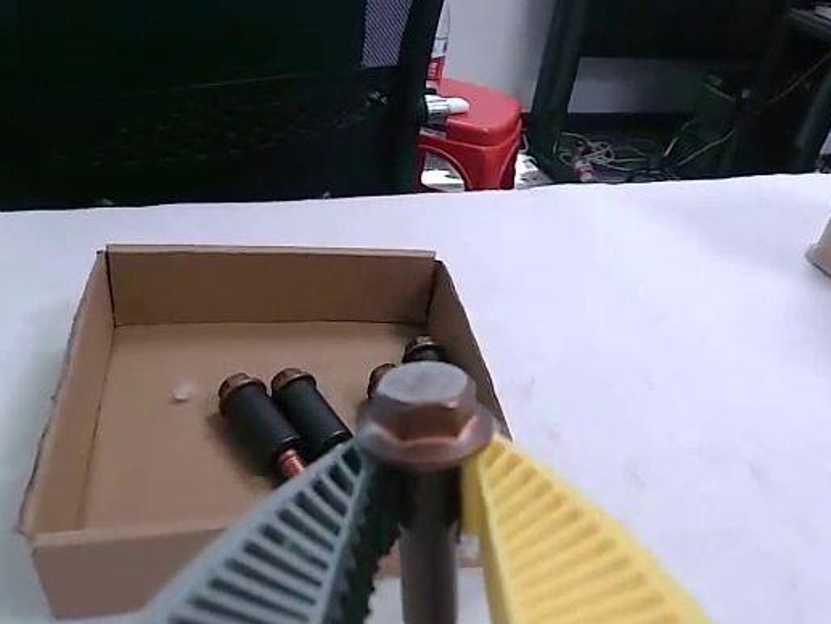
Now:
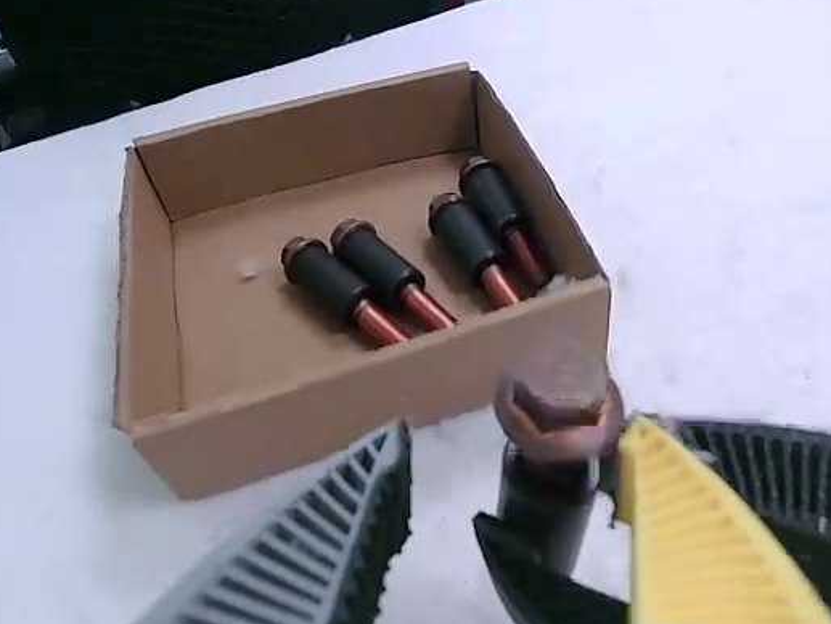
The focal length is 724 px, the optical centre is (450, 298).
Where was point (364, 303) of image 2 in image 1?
[290, 452]
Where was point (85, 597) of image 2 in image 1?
out of view
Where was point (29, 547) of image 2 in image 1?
out of view
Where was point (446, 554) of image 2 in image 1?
out of view
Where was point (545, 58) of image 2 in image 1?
[497, 260]
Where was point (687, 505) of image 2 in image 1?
on the gripper
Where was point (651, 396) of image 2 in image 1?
hidden
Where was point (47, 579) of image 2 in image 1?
out of view
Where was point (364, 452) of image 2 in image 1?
on the gripper
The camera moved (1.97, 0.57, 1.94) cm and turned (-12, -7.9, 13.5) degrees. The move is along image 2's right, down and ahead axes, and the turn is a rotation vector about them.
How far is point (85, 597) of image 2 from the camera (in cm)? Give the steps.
Match in image 1: out of view, so can't triangulate
Estimated depth ≈ 20.1 cm
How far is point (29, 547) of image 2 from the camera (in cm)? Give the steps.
Match in image 1: out of view, so can't triangulate
Estimated depth ≈ 21.1 cm
